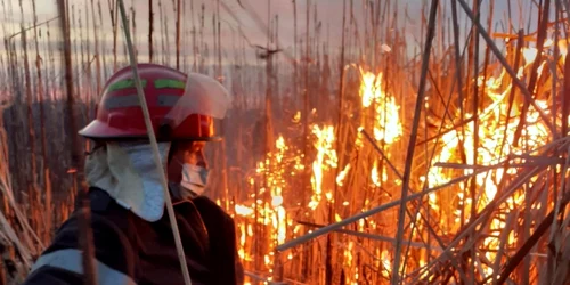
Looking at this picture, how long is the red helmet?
Roughly 1.2 feet at its longest.
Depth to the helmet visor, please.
7.8 feet from the camera.
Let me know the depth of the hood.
Close to 7.3 feet.
